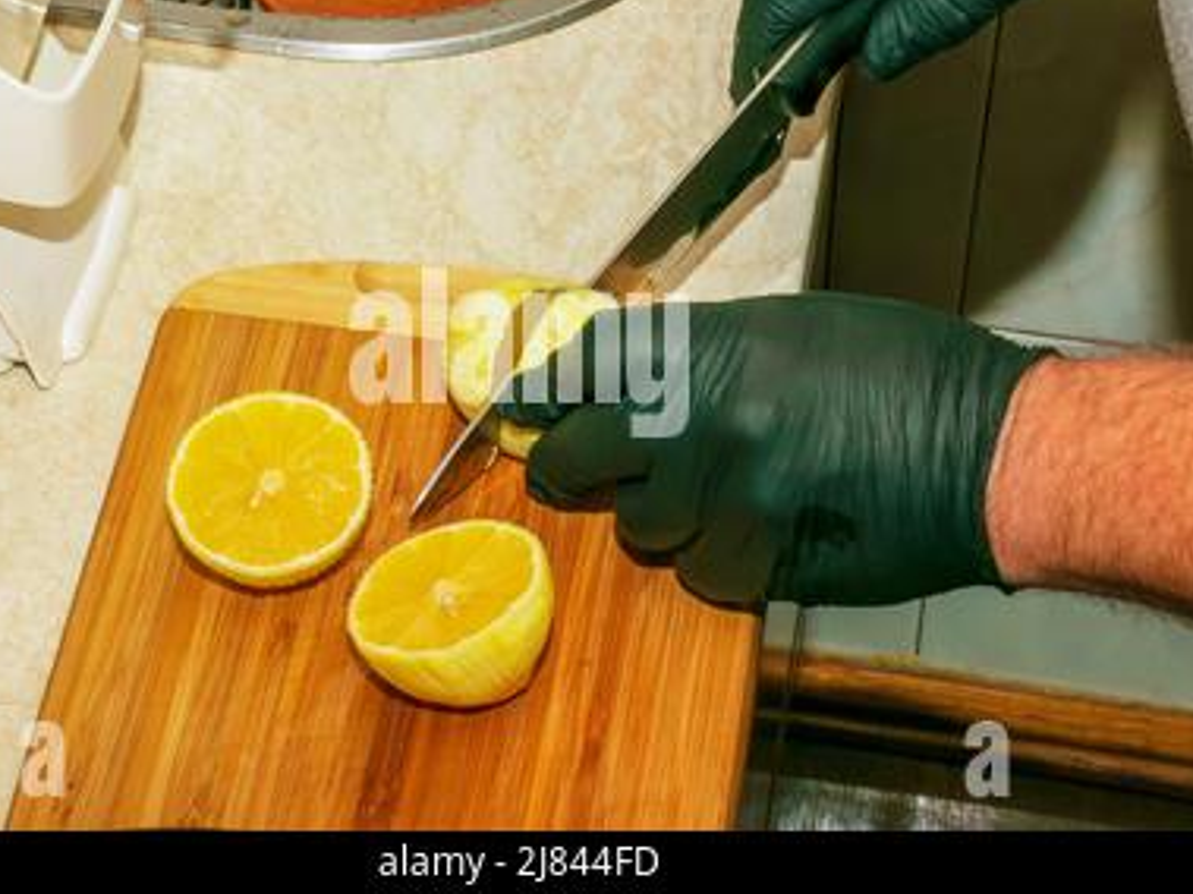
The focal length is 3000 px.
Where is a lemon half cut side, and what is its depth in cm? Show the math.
Location: (272, 489)
Endpoints: (171, 520), (369, 454)
Apparent size = sqrt((369 - 171)^2 + (520 - 454)^2) = 209 px
Real size ≈ 6.8 cm
Depth = focal length * real size / apparent size = 3000 * 6.8 / 209 = 97.6 cm
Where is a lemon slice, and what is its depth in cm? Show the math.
Location: (457, 612)
Endpoints: (357, 650), (552, 577)
Apparent size = sqrt((552 - 357)^2 + (650 - 577)^2) = 208 px
Real size ≈ 6.6 cm
Depth = focal length * real size / apparent size = 3000 * 6.6 / 208 = 95.2 cm
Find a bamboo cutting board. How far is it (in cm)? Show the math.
Location: (294, 675)
Endpoints: (92, 543), (741, 763)
Apparent size = sqrt((741 - 92)^2 + (763 - 543)^2) = 685 px
Real size ≈ 21.9 cm
Depth = focal length * real size / apparent size = 3000 * 21.9 / 685 = 95.9 cm
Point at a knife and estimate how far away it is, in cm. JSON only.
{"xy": [684, 212], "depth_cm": 102.3}
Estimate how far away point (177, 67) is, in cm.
109.2
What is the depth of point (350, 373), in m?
1.017
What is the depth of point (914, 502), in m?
0.947
